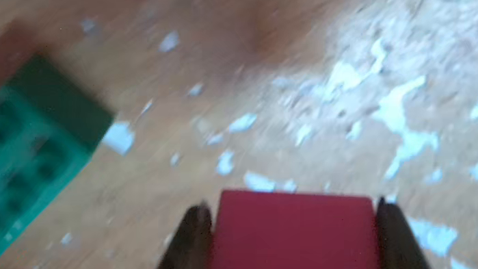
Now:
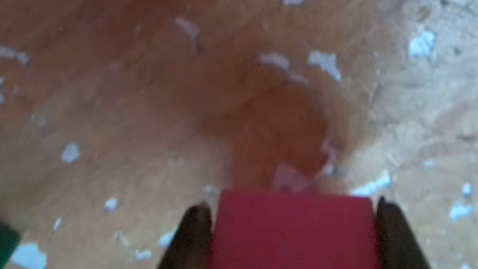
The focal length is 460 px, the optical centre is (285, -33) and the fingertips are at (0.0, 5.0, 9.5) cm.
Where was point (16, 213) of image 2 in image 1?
[115, 94]
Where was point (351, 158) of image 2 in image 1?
[396, 61]
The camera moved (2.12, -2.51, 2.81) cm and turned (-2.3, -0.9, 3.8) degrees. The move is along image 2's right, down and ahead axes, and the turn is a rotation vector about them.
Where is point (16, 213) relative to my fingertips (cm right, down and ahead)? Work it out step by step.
Same point in image 1: (115, 94)
Lens distortion: small
With the camera's turn undone = (115, 94) rotated by (2.3, 0.9, -3.8) degrees = (133, 84)
Disparity in y = 84 − 213 = -129 px
Pixels from centre = 84 − (-33) = 117 px
Depth = (focal length × move down − pixels from centre × move ahead) / disparity = (460 × (-2.51) − 117 × 2.81) / (-129) = (-1154.6 − 328.77) / (-129) = -1483.37 / (-129) = 11.5 cm
Right of the camera ≈ -6.8 cm
Down from the camera ≈ 5.8 cm
Offset = (right, down, depth) − fingertips = (-6.8, 5.8, 11.5) − (0.0, 5.0, 9.5) = (-6.8, 0.8, 2.0) cm
Between the fingers? no
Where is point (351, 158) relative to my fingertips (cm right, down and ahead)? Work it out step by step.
Same point in image 1: (396, 61)
Lens distortion: small
With the camera's turn undone = (396, 61) rotated by (2.3, 0.9, -3.8) degrees = (408, 35)
Disparity in y = 35 − 158 = -123 px
Pixels from centre = 35 − (-33) = 68 px
Depth = (focal length × move down − pixels from centre × move ahead) / disparity = (460 × (-2.51) − 68 × 2.81) / (-123) = (-1154.6 − 191.08) / (-123) = -1345.68 / (-123) = 10.9 cm
Right of the camera ≈ 1.6 cm
Down from the camera ≈ 4.2 cm
Offset = (right, down, depth) − fingertips = (1.6, 4.2, 10.9) − (0.0, 5.0, 9.5) = (1.6, -0.8, 1.4) cm
Between the fingers? no
